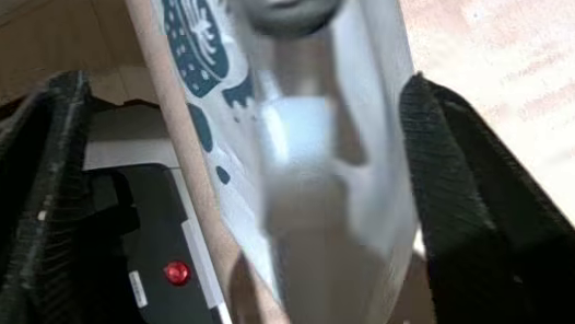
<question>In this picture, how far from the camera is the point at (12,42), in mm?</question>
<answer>1224</answer>
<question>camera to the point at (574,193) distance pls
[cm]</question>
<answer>27</answer>
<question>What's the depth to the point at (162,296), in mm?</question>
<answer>794</answer>
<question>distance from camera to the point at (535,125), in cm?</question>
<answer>28</answer>
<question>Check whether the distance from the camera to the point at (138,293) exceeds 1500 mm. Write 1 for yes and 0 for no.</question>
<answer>0</answer>
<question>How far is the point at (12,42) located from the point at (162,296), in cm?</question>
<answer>67</answer>
